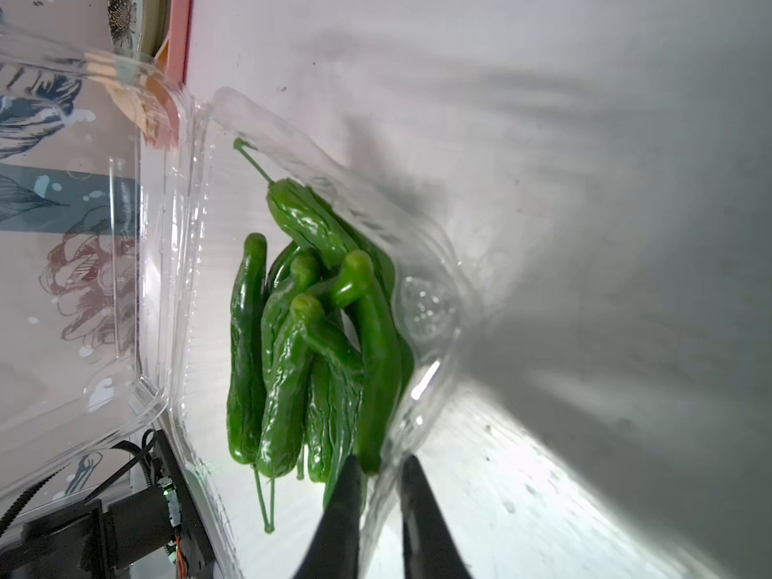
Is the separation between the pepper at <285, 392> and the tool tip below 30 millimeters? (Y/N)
N
